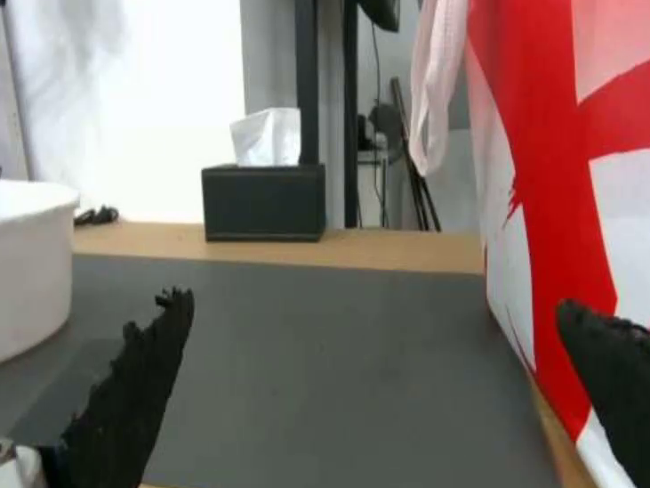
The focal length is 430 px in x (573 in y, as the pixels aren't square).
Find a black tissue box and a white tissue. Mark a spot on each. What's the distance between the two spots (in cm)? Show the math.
Black tissue box: at (252, 204), depth ≈ 73.7 cm
White tissue: at (266, 137), depth ≈ 76.8 cm
Difference across the image ≈ 9.7 cm
Depth difference = 76.8 - 73.7 = 3.1 cm
Straight-line distance = sqrt(difference across the image^2 + depth difference^2) = sqrt(9.7^2 + 3.1^2) = 10.2 cm
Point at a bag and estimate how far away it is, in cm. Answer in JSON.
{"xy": [616, 97], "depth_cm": 17.7}
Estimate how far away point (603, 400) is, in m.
0.104
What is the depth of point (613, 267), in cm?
18.9
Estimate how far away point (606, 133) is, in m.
0.183
